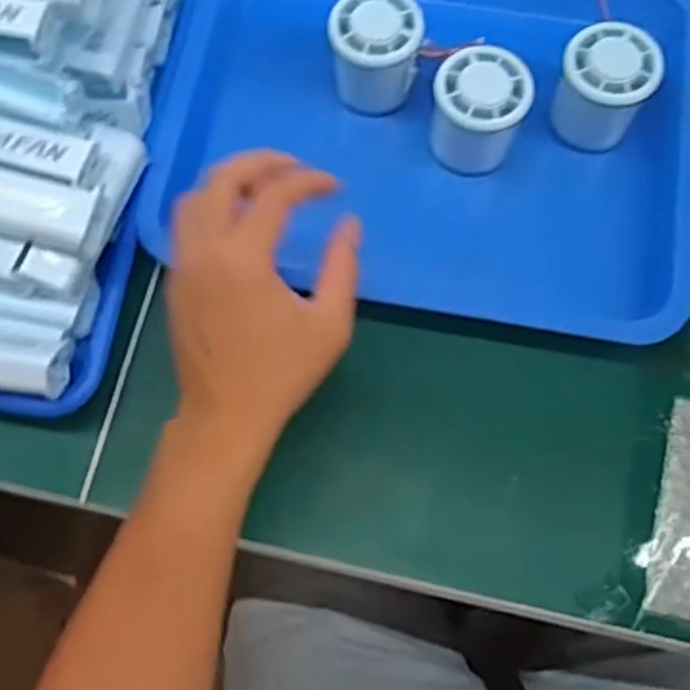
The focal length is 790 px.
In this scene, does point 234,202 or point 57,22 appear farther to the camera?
point 57,22

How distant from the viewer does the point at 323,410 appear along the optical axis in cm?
48.7

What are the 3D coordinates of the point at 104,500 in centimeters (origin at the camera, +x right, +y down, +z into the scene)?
(-14.0, 9.1, 46.4)

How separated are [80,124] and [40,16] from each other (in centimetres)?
6.1

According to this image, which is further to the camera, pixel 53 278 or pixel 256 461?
pixel 53 278

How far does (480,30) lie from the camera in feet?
1.76

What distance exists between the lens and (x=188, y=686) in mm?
376

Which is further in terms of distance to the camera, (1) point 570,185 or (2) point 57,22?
(1) point 570,185

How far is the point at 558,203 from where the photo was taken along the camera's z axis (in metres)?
0.54

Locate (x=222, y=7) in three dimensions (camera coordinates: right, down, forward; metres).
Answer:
(-0.081, -0.223, 0.526)

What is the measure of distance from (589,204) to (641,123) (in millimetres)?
59

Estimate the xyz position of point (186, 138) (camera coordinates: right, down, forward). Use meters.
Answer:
(-0.100, -0.130, 0.501)

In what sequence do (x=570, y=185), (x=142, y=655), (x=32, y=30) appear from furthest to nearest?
(x=570, y=185) > (x=32, y=30) > (x=142, y=655)

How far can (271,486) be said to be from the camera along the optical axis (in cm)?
48.1

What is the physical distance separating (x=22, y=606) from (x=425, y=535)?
0.30 meters

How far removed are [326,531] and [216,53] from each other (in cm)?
31.5

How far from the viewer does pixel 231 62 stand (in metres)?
0.53

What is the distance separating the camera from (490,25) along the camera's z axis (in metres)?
0.53

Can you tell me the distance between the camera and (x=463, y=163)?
51.7cm

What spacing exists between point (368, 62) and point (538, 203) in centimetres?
15.1

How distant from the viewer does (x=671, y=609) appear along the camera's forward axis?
433mm

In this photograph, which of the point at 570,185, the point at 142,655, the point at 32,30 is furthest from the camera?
the point at 570,185

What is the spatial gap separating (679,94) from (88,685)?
471 mm
